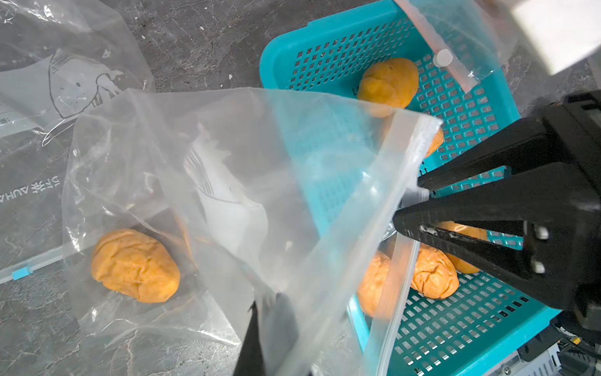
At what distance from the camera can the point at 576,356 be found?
1.522 ft

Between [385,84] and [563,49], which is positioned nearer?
[563,49]

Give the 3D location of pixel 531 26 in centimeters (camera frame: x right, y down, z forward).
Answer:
(8.4, -5.6, 10.1)

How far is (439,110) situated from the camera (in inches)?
14.67

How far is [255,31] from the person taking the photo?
33.2 cm

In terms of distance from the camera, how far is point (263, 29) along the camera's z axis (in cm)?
33.5

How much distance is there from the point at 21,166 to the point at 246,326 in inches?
11.82

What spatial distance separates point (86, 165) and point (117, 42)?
143 mm

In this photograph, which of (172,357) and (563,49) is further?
(172,357)

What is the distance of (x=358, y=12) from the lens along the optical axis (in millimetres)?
257

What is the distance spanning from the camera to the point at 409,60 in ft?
1.11

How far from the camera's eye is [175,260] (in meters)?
0.30

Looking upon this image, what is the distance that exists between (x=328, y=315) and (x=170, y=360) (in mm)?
296

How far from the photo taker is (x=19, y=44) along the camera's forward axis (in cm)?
23.7

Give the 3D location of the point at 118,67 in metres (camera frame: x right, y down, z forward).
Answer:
(-0.218, -0.134, 0.279)

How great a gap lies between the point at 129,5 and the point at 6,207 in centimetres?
25.7
